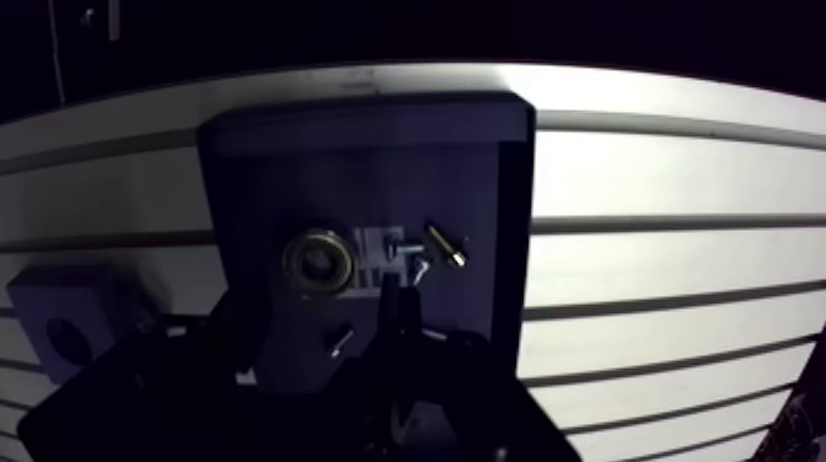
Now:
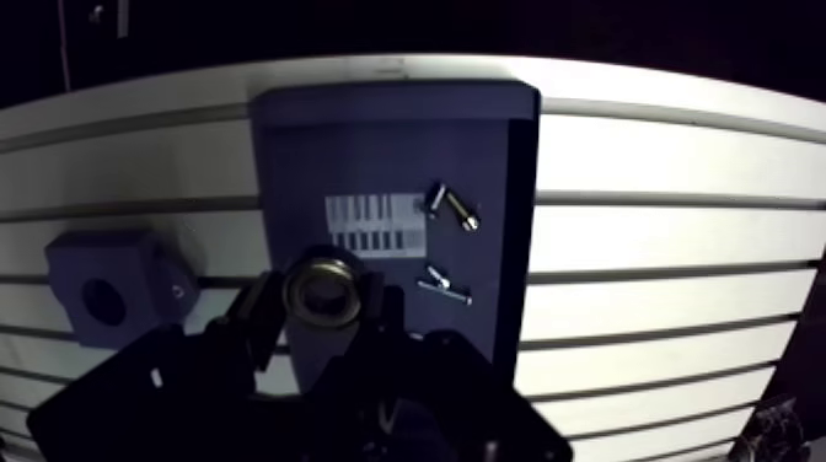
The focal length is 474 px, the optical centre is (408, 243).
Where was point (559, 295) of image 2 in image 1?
[559, 330]
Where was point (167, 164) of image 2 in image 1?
[121, 195]
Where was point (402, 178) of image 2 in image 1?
[376, 210]
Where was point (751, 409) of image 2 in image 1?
[766, 431]
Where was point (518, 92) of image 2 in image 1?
[509, 110]
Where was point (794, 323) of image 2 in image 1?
[813, 344]
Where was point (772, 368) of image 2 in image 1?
[789, 390]
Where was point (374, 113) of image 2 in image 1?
[336, 140]
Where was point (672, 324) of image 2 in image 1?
[683, 355]
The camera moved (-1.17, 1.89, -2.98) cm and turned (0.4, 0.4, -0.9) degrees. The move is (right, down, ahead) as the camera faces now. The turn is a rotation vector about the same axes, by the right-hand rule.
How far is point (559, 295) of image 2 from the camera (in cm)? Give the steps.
Match in image 1: (559, 330)
Lens distortion: too large to triangulate
Depth by eye ≈ 27.2 cm
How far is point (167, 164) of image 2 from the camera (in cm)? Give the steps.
Match in image 1: (121, 195)
Lens distortion: too large to triangulate
Depth by eye ≈ 23.1 cm
